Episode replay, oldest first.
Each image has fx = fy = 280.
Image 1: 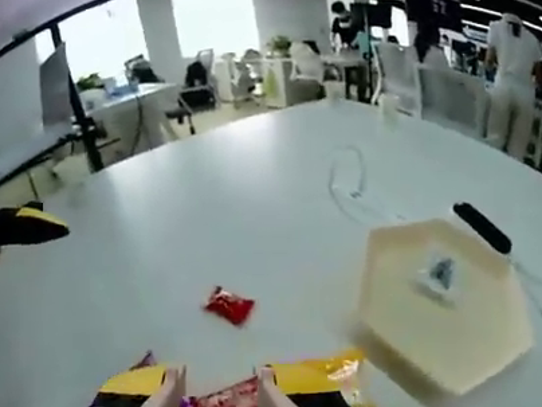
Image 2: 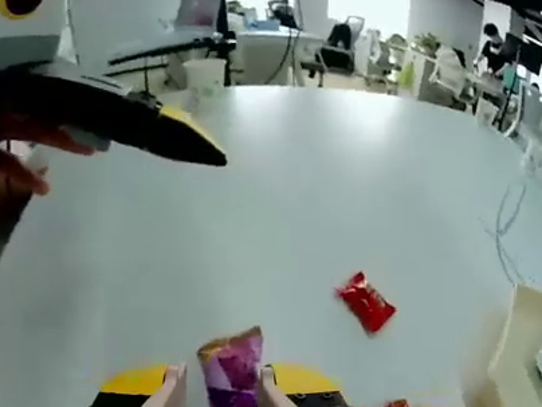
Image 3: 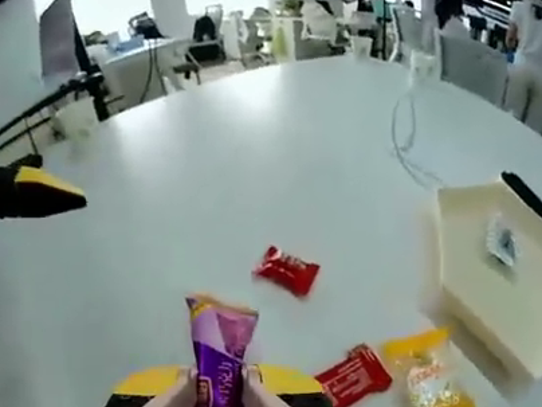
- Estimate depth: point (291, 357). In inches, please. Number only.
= 6.5
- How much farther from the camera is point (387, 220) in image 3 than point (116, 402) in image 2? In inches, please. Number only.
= 7.9
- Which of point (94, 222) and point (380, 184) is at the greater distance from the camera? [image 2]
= point (380, 184)
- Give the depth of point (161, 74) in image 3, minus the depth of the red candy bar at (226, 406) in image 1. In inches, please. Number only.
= 67.1
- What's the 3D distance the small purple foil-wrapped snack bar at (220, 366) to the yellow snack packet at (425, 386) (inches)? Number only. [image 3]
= 5.0
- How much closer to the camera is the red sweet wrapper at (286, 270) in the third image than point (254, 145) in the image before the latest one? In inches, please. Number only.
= 6.4
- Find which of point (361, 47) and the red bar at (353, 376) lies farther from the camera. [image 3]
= point (361, 47)
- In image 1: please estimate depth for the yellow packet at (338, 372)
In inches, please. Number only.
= 7.4
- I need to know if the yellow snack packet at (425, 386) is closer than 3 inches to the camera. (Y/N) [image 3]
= N
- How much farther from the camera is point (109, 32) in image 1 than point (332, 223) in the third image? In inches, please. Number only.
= 124.2
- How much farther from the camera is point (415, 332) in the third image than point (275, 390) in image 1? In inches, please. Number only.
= 3.6
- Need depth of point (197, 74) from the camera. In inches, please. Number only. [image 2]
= 17.2
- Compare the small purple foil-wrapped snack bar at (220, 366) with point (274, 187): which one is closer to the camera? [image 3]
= small purple foil-wrapped snack bar at (220, 366)
